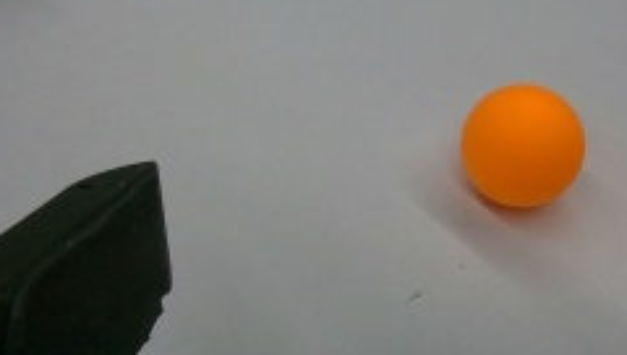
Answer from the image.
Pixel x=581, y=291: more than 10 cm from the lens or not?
yes

